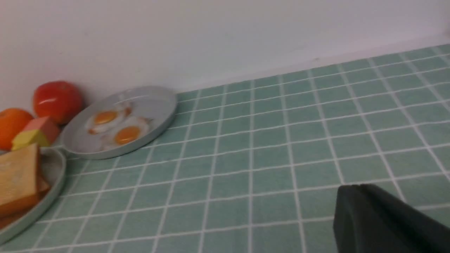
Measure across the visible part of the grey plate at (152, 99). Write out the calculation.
Real size ≈ 18.5 cm
Opposite edges: (64, 147), (176, 99)
Size in the image = √((176 − 64)² + (147 − 99)²) = 122 px
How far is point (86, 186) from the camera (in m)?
0.420
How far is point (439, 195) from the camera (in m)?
0.290
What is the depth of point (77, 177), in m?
0.441
